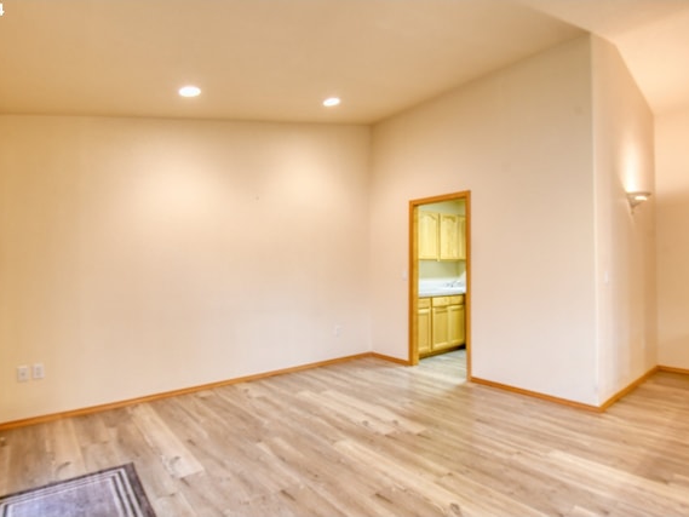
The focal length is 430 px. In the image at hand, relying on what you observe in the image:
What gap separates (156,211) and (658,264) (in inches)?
225

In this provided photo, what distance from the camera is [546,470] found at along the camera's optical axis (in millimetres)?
2663

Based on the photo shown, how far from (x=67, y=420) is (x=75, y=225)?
1.68 meters

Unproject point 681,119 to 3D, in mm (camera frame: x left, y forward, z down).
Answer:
(-3939, 5061, -1631)

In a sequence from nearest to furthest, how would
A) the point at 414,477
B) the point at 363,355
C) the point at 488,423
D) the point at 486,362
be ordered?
the point at 414,477, the point at 488,423, the point at 486,362, the point at 363,355

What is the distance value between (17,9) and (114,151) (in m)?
1.77

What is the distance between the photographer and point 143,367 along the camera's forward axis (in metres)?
4.03

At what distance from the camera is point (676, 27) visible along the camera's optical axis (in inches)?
137

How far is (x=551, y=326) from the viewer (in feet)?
12.8

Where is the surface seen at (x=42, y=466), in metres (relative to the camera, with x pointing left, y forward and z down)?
(2.00, 2.79, 1.38)

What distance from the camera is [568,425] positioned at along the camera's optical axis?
334 centimetres

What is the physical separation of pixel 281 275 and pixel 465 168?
236cm

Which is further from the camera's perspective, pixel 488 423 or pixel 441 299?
pixel 441 299

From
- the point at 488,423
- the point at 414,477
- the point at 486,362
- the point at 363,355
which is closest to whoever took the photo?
the point at 414,477

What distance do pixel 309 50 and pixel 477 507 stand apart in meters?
3.16

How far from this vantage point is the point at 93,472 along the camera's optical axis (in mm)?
2694

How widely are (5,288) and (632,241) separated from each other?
231 inches

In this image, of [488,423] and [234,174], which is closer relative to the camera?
[488,423]

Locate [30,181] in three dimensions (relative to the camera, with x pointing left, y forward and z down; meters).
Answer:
(2.66, 3.56, -0.66)

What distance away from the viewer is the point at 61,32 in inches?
97.6

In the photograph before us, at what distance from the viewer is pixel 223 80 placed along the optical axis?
3.46 m

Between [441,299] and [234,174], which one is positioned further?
[441,299]

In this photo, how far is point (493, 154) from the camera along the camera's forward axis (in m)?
4.31
